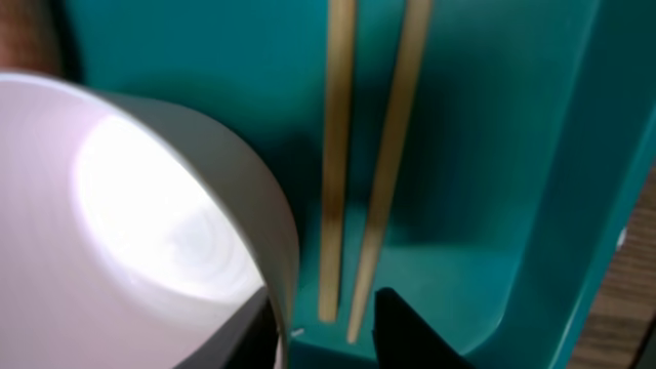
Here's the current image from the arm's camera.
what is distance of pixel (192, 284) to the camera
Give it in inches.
About 5.5 in
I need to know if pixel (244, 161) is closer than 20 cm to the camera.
Yes
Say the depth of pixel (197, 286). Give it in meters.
About 0.139 m
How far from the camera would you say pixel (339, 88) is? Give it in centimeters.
About 10.4 cm
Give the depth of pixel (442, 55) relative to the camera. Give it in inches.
About 3.8 in
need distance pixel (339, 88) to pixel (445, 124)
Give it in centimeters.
About 3.4 cm
